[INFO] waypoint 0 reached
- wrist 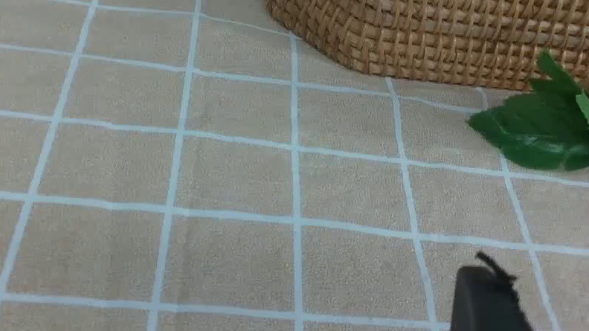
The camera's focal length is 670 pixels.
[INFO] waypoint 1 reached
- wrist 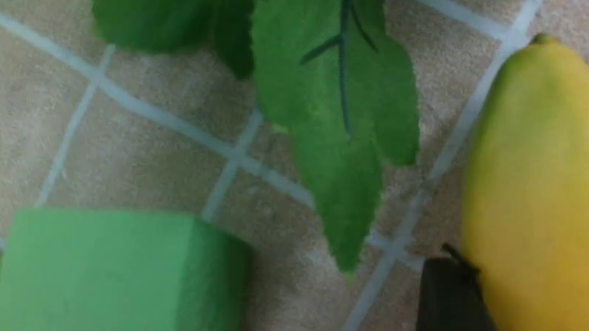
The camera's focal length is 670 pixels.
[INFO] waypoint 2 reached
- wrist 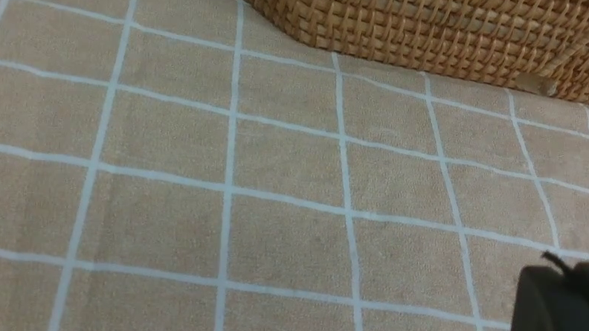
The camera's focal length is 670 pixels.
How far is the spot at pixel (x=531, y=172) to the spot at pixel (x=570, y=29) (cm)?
7.0
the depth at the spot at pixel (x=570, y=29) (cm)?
31.0
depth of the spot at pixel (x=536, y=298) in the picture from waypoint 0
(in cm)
26.4
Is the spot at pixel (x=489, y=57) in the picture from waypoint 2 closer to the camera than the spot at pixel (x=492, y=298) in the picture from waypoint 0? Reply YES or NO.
NO
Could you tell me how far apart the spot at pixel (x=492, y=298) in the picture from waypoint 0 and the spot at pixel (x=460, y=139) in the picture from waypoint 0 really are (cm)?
22.7
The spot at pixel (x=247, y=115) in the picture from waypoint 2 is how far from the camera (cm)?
28.7
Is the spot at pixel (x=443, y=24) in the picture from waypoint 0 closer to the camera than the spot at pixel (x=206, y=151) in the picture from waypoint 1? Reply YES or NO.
NO
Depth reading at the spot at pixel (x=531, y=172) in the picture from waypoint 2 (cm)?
32.8
